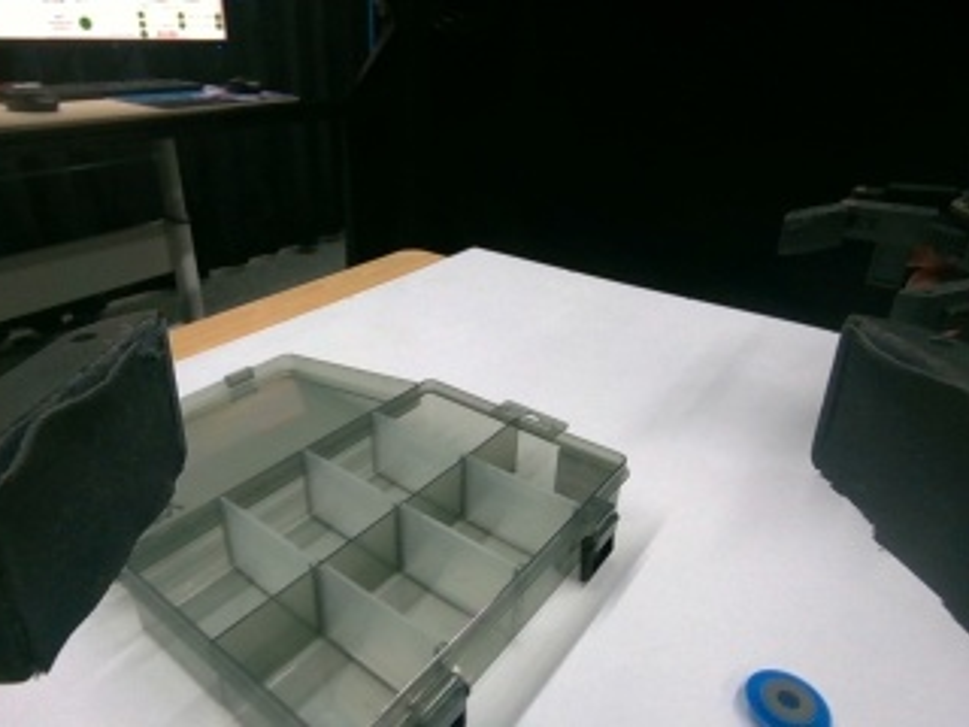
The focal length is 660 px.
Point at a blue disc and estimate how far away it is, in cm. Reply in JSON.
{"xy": [773, 695], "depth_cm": 24.6}
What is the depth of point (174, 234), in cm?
196.1
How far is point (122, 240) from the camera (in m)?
1.877
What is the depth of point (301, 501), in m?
0.338
